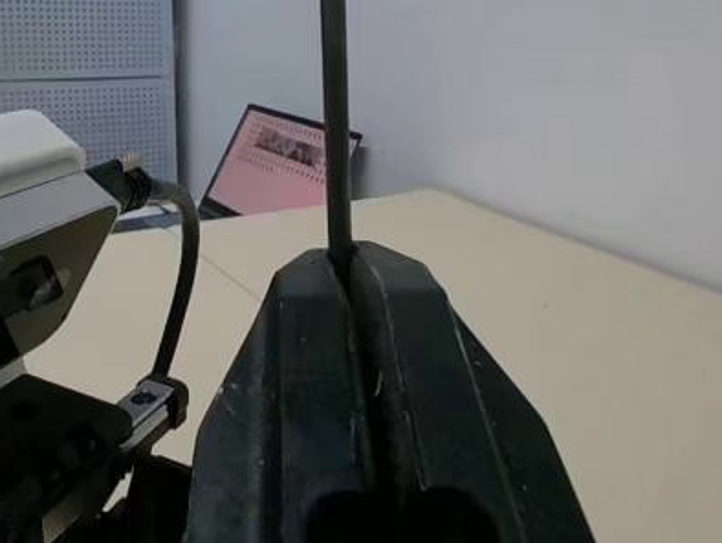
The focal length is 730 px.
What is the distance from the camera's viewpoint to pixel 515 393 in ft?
0.23

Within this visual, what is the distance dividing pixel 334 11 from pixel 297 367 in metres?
0.05

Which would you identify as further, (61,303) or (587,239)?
(587,239)

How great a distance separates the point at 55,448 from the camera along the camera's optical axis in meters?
0.15

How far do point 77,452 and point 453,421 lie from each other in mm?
111

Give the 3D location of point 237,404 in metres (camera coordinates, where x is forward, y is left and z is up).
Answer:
(0.068, 0.012, -0.012)

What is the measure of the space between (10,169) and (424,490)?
0.10m

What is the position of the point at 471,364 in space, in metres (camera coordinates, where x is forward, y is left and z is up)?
(0.072, -0.010, -0.009)

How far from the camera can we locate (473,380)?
0.07 meters

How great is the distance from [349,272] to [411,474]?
3.4cm

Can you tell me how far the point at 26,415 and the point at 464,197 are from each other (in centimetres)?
76.6

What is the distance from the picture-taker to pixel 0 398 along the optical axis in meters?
0.16

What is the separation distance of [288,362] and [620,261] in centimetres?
71.3

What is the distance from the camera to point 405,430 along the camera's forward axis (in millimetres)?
65

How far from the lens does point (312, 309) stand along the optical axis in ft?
0.25

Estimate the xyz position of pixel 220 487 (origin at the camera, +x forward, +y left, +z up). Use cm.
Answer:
(6.1, 1.2, -1.8)

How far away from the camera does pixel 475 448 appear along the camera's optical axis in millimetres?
65

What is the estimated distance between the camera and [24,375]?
0.564 feet

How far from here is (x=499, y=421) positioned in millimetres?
68
